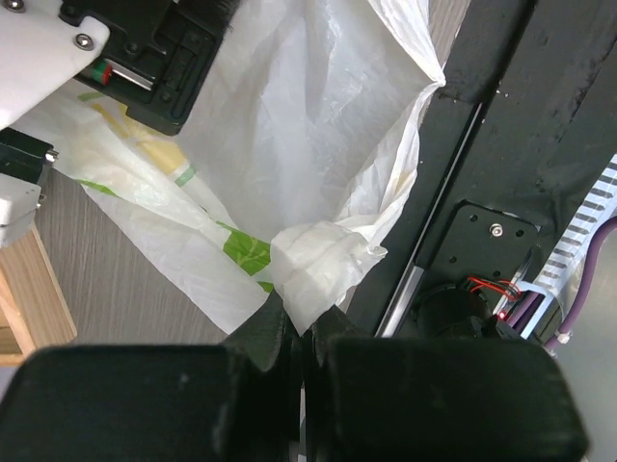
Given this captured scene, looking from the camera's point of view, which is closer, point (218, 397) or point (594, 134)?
point (218, 397)

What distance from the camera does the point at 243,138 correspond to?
29.6cm

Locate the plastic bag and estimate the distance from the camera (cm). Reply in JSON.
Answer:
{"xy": [318, 261], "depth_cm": 12.2}

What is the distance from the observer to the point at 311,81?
26.5 cm

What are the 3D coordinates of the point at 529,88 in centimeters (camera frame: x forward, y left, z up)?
(27.5, -16.2, 10.7)

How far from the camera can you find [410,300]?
352mm

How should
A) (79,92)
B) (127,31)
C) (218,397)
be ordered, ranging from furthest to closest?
(79,92), (127,31), (218,397)

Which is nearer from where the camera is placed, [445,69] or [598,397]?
[445,69]

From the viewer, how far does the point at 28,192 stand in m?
0.128

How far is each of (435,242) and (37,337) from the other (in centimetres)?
38.8

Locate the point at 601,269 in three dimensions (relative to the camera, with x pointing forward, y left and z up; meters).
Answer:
(0.320, -0.249, -0.032)

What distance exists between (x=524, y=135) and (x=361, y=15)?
155mm

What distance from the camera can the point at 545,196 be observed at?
301 mm

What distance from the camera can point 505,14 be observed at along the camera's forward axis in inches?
10.66

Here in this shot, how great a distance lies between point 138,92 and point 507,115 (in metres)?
0.259

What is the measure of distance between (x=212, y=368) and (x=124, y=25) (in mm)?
143

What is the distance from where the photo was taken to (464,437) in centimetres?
2.9

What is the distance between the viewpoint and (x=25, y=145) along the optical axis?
0.409ft
